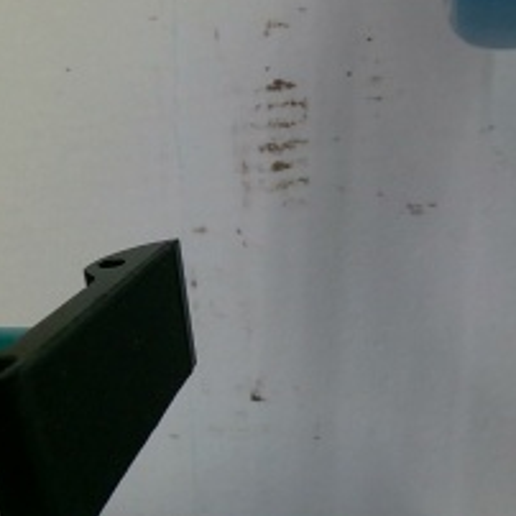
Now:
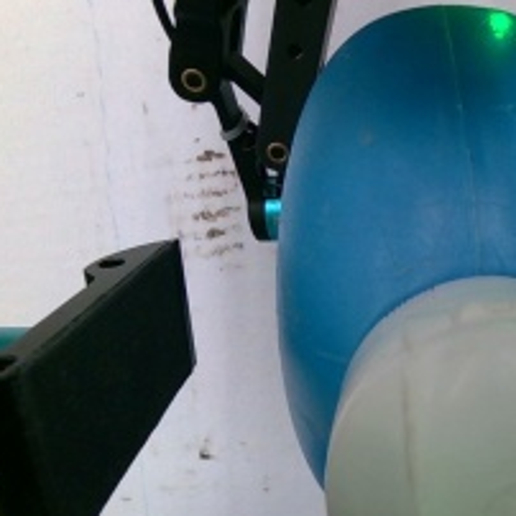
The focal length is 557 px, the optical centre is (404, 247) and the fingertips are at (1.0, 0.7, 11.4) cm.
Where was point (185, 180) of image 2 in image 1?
[252, 109]
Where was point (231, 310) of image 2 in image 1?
[291, 247]
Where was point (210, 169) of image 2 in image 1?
[279, 100]
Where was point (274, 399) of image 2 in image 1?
[330, 345]
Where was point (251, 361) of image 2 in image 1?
[309, 302]
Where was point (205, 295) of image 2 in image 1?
[266, 231]
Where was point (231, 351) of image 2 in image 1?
[289, 290]
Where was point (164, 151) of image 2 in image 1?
[233, 79]
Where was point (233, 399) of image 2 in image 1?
[289, 340]
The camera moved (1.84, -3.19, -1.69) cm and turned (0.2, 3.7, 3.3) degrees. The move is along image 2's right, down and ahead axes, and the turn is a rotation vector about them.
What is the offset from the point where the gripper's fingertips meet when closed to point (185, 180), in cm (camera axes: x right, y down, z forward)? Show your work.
Match in image 1: (252, 109)
Lens distortion: small
Without the rotation = (252, 109) rotated by (-0.2, -3.7, -3.3) degrees = (205, 118)
Shift in y = 118 − 180 = -62 px
Pixels from centre = 118 − 247 = -129 px
Depth = (focal length × move down − pixels from centre × move ahead) ÷ shift = (557 × (-3.19) − (-129) × (-1.69)) ÷ (-62) = (-1776.83 − 218.01) ÷ (-62) = -1994.84 ÷ (-62) = 32.2 cm
Right of the camera ≈ -12.8 cm
Down from the camera ≈ -4.0 cm
Offset = (right, down, depth) − fingertips = (-12.8, -4.0, 32.2) − (1.0, 0.7, 11.4) = (-13.8, -4.7, 20.8) cm
Is that point where the fingertips would close? no
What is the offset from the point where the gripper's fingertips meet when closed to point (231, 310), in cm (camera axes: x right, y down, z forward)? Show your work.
Match in image 1: (291, 247)
Lens distortion: small
Without the rotation = (291, 247) rotated by (-0.2, -3.7, -3.3) degrees = (253, 257)
Shift in y = 257 − 310 = -53 px
Pixels from centre = 257 − 247 = 10 px
Depth = (focal length × move down − pixels from centre × move ahead) ÷ shift = (557 × (-3.19) − 10 × (-1.69)) ÷ (-53) = (-1776.83 − (-16.9)) ÷ (-53) = -1759.93 ÷ (-53) = 33.2 cm
Right of the camera = (x − centre x) × depth ÷ focal length = (231 − 404) × 33.2 ÷ 557 = -10.3 cm
Down from the camera = (y − centre y) × depth ÷ focal length = (310 − 247) × 33.2 ÷ 557 = 3.8 cm
Offset = (right, down, depth) − fingertips = (-10.3, 3.8, 33.2) − (1.0, 0.7, 11.4) = (-11.3, 3.1, 21.8) cm
Is that point where the fingertips would close? no
